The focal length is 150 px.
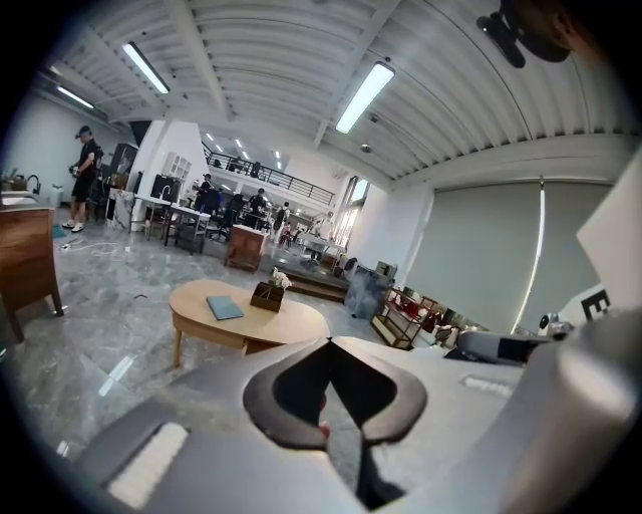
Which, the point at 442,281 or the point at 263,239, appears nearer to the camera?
the point at 442,281

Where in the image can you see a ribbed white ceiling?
(251,50)

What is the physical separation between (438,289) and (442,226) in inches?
37.38

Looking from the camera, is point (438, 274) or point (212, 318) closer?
point (212, 318)

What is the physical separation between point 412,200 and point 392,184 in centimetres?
79.8

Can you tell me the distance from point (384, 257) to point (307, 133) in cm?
276.4

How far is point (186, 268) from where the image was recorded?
5.729 feet

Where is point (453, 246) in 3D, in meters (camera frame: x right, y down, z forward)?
(1.753, -0.197, 1.683)

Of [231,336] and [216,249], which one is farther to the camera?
[216,249]

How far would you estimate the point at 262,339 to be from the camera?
64.7 centimetres

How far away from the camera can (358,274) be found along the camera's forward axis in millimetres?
2478

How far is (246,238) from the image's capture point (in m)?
2.443

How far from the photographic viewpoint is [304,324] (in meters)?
0.904

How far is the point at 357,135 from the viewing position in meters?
2.002

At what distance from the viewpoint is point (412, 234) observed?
87.62 inches

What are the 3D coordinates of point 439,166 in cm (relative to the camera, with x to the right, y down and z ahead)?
(180.4, -148.7, 179.9)

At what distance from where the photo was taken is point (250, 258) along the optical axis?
2560 millimetres

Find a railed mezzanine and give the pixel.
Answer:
(266, 179)

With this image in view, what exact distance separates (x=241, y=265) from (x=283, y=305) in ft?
6.429
